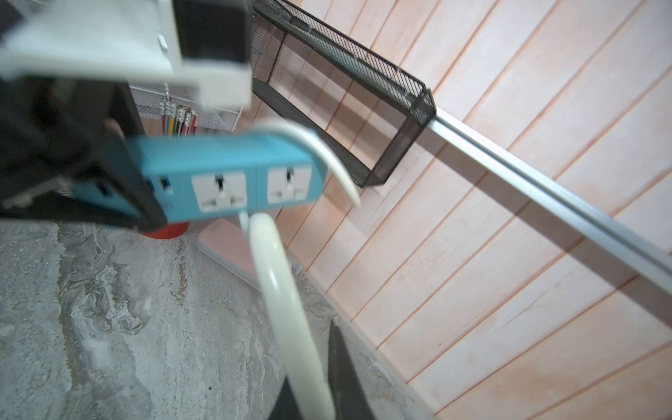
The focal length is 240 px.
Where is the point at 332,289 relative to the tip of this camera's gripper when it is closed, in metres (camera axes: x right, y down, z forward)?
(0.022, 0.121, 0.430)

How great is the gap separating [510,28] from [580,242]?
0.298 metres

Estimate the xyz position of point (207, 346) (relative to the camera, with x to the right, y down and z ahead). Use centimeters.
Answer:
(-15.3, 17.2, 31.0)

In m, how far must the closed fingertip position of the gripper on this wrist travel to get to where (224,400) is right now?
0.271

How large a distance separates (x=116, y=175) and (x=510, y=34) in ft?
1.564

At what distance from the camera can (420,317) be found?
441mm

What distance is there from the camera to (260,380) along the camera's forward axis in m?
0.312

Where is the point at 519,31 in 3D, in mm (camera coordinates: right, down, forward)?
(276, -229, 327)

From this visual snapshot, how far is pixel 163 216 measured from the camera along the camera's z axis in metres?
0.127

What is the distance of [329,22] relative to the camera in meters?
0.461

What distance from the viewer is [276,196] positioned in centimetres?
13.5

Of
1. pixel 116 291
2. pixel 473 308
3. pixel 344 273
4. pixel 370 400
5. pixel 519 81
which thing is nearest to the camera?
pixel 116 291

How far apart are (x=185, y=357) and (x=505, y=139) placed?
518 millimetres

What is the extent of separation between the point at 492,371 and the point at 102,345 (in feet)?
1.832

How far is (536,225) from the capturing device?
1.132ft

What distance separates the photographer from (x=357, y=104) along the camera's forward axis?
1.492 ft

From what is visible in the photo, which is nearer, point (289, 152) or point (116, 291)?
point (289, 152)

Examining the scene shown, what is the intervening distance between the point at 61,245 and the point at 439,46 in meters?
0.612

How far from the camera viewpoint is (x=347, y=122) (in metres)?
0.470

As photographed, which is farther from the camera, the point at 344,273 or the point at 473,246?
the point at 344,273

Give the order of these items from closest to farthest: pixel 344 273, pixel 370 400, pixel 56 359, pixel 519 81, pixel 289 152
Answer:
pixel 289 152, pixel 56 359, pixel 519 81, pixel 370 400, pixel 344 273

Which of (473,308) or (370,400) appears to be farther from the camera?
(473,308)

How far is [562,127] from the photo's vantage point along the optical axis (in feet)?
1.038

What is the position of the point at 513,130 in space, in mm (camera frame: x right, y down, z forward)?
(279, -105, 342)

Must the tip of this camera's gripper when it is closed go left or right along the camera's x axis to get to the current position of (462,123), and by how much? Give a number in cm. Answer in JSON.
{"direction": "right", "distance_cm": 20.3}

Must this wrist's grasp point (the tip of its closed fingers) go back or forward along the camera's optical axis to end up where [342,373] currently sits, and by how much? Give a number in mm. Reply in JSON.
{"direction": "back", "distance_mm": 27}

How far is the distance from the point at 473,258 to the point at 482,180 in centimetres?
12.1
